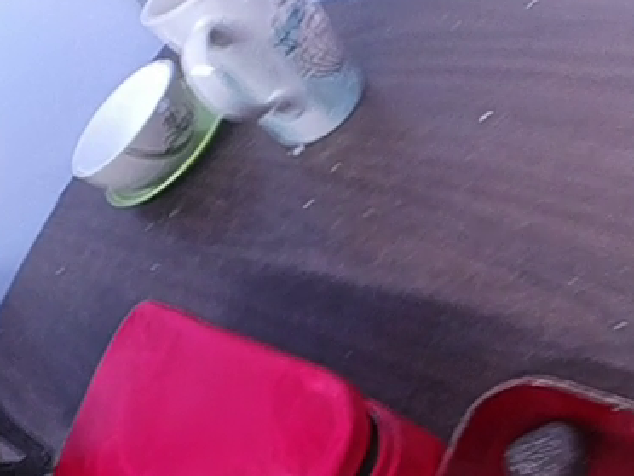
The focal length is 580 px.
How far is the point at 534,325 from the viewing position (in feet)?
0.797

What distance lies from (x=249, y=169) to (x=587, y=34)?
25.4 cm

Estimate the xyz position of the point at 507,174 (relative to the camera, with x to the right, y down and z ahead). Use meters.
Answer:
(0.100, -0.035, 0.295)

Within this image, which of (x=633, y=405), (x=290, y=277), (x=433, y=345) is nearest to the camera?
(x=633, y=405)

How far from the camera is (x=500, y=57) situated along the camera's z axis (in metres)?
0.348

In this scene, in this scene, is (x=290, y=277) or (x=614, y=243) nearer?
(x=614, y=243)

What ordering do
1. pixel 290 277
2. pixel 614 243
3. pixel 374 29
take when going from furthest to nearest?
pixel 374 29 > pixel 290 277 > pixel 614 243

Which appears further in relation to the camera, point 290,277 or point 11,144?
point 11,144

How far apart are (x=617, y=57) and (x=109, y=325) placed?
0.404 m

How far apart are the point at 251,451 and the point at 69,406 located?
0.928 feet

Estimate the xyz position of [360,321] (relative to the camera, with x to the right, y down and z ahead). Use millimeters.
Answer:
(23, 44, 299)

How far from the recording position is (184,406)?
23.5 cm

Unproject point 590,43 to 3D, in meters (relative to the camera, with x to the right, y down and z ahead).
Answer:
(0.162, -0.123, 0.312)

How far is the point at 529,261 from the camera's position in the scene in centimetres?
26.1

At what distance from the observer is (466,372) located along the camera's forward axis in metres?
0.250

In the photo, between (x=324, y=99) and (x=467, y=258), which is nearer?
(x=467, y=258)

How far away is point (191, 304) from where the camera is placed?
0.387 m

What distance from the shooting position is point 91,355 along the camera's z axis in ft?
1.412

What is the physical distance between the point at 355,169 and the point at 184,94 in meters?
0.181

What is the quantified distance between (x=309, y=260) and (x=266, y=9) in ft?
0.495

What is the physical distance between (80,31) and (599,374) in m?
0.703

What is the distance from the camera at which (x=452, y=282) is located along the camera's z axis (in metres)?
0.279

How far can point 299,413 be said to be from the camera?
0.196m
